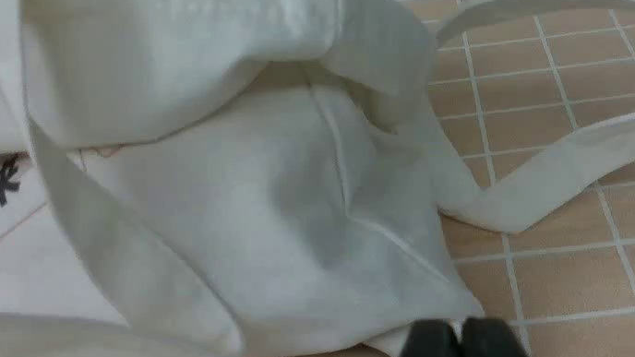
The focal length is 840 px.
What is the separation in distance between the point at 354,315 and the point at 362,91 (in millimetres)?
84

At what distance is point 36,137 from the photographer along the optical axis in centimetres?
26.3

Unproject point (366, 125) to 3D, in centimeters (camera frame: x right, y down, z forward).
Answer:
(1.8, -1.9, 30.7)

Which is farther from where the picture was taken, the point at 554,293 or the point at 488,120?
the point at 488,120

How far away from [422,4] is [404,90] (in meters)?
0.27

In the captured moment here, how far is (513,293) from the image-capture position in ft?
1.08

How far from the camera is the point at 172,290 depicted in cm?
27.5

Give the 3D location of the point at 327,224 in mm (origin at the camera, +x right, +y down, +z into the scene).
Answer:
(3, 15, 281)

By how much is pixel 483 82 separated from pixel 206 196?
233mm

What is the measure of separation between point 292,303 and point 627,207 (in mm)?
169

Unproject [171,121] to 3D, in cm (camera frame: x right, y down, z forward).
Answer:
(-4.6, -1.8, 27.8)

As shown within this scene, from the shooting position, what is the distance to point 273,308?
27.6 cm

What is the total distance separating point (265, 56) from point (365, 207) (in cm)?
6.3

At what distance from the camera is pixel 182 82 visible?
0.27 metres

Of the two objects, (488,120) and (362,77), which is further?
(488,120)

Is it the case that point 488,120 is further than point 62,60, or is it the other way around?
point 488,120

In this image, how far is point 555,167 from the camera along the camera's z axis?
0.37m

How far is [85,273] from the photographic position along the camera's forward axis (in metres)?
0.27

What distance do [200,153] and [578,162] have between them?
0.17 m

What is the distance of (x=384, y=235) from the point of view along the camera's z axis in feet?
0.95

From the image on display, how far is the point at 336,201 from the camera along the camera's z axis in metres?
0.29
